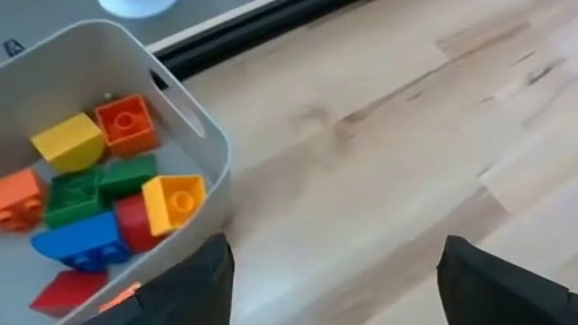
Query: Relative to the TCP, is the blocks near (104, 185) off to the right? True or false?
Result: false
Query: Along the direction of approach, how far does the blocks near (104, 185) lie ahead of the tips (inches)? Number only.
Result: 6.1
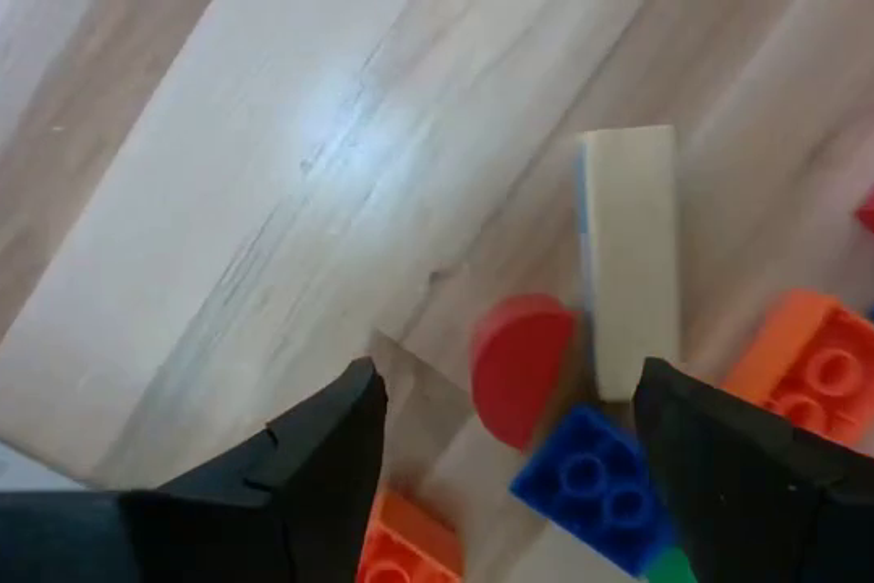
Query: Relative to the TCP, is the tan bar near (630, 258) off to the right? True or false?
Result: true
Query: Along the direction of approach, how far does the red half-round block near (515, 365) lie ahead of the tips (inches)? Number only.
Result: 0.8
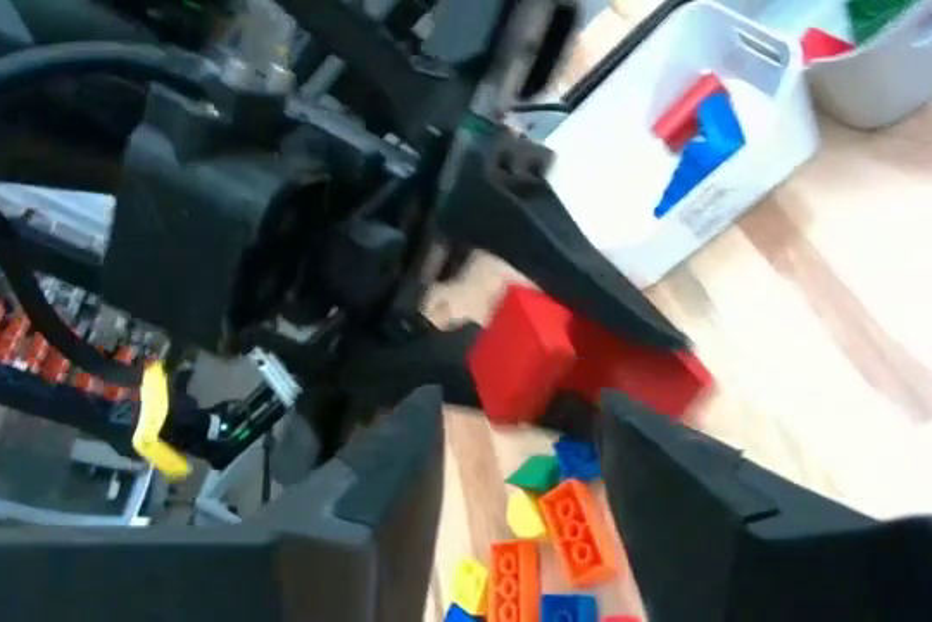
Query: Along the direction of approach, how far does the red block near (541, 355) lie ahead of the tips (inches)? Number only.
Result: 1.5
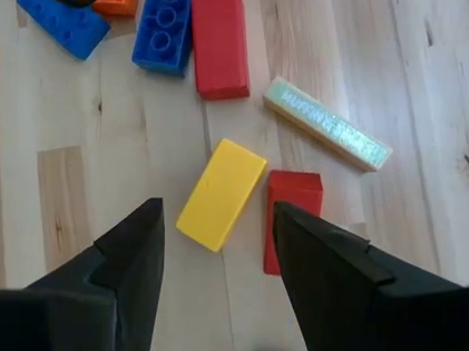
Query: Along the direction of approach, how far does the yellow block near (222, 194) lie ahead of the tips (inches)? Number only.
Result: 3.5
